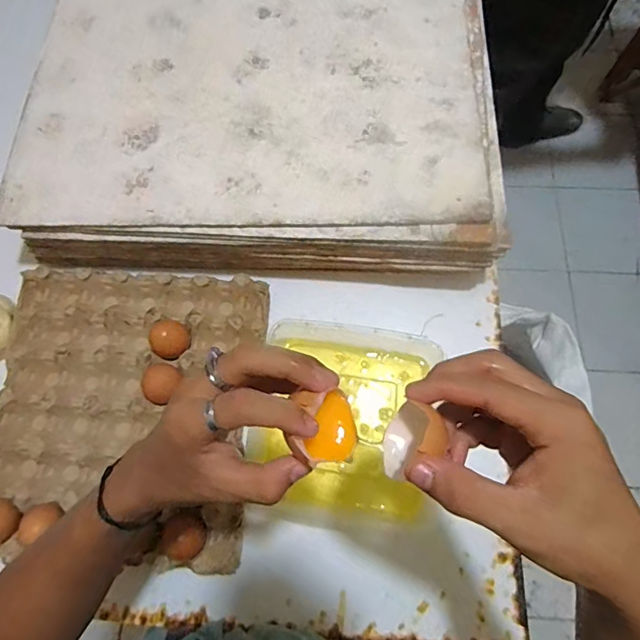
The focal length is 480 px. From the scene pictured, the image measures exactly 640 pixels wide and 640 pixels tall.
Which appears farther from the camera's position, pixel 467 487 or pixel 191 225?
pixel 191 225

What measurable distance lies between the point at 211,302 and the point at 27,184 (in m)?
0.263

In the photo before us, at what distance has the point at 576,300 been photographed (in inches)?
57.04

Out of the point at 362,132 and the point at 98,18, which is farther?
the point at 98,18

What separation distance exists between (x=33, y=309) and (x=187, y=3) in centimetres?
46.7

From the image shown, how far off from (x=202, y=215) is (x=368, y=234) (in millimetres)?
192

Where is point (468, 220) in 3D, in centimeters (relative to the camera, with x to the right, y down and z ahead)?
(16.4, -11.1, 52.3)

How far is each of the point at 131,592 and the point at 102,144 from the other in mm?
515

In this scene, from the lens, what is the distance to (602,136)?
1555 mm

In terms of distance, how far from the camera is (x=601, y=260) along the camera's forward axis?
1.414m

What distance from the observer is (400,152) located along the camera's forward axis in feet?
1.815

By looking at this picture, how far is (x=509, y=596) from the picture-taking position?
524mm

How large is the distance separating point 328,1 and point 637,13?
1710 mm

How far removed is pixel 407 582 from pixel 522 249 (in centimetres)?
121.7

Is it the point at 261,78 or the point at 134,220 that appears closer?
the point at 134,220

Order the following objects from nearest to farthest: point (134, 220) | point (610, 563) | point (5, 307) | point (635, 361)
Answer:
point (610, 563) < point (134, 220) < point (5, 307) < point (635, 361)

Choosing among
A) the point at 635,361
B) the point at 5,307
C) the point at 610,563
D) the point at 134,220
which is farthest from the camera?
the point at 635,361

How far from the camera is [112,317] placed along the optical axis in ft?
1.870

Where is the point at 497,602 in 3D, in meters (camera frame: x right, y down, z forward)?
(0.180, 0.284, 0.523)

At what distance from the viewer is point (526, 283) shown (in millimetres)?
1515

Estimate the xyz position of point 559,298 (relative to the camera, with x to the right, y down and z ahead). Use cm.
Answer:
(72.5, -7.2, 147.2)

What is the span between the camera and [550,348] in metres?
0.942

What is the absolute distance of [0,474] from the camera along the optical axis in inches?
21.29
